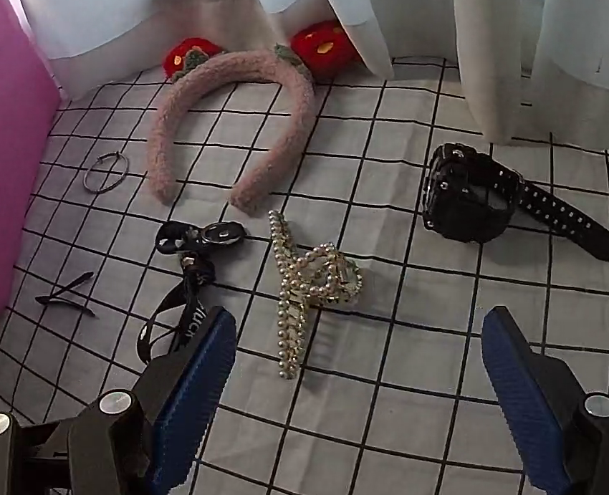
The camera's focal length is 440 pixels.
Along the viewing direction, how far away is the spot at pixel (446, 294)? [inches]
Around 10.3 in
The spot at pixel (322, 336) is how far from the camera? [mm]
Around 270 mm
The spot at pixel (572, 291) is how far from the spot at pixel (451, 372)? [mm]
Around 94 mm
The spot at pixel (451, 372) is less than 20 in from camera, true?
Yes
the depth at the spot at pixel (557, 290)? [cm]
Around 24.3 cm
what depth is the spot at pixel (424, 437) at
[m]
Around 0.227 m
